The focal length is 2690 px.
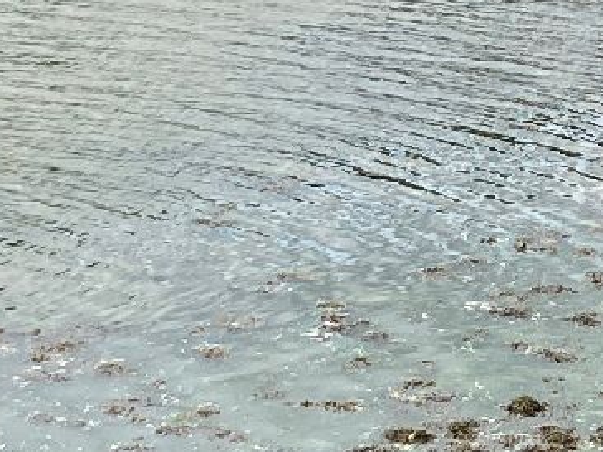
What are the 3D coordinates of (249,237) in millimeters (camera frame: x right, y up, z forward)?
(-387, -88, 20778)

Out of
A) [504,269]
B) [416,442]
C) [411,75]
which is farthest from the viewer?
[411,75]

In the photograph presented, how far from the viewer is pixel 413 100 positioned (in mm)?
25179

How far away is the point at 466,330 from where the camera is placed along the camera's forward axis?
1853cm

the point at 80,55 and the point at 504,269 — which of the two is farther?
the point at 80,55

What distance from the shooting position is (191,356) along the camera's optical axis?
59.3ft

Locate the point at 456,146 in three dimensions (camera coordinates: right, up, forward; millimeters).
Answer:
(1346, 694, 23543)

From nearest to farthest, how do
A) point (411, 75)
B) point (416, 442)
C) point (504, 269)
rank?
point (416, 442) → point (504, 269) → point (411, 75)

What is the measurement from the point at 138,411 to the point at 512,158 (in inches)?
269

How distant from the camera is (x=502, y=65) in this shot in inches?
1050

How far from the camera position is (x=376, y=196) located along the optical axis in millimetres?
21929

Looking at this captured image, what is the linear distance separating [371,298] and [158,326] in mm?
1577

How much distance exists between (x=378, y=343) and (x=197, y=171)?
4702mm

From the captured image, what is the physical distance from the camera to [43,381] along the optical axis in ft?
58.2

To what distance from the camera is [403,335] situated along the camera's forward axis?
60.6ft

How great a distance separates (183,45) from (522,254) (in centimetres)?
784

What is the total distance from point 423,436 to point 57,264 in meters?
4.55

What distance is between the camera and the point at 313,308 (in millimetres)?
19039

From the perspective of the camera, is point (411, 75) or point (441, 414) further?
point (411, 75)

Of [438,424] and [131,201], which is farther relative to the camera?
[131,201]

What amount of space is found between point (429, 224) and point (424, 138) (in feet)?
9.35

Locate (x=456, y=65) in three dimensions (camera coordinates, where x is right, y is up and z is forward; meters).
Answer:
(1.52, 1.59, 26.67)

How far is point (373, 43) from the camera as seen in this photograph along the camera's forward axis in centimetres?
2757
